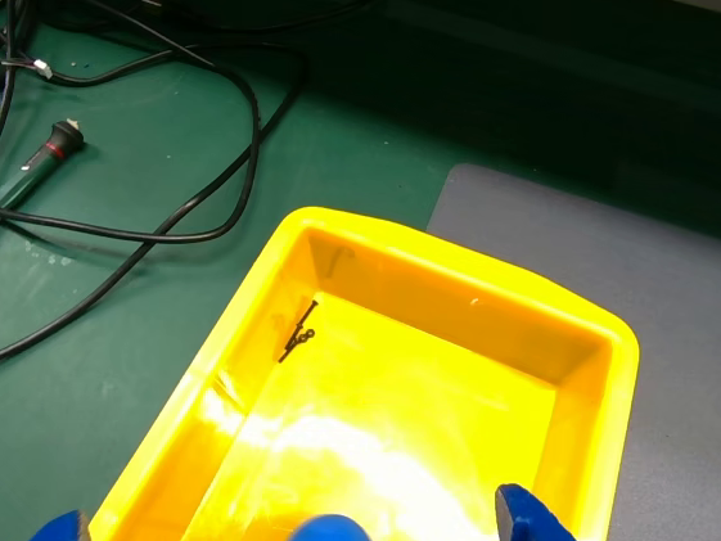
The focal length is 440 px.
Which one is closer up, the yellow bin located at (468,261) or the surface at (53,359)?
The yellow bin located at (468,261) is nearer the lens.
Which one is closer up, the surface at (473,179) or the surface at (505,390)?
The surface at (505,390) is nearer the lens.
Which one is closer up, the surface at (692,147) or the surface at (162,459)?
The surface at (162,459) is nearer the lens.
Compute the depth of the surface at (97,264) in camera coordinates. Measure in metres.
It's roughly 0.250 m from the lens.
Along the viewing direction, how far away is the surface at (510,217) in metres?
It's about 0.255 m away.
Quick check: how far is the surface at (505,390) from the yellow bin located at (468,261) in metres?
My estimate is 0.068 m.
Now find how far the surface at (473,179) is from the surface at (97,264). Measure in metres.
I'd say 0.222 m.
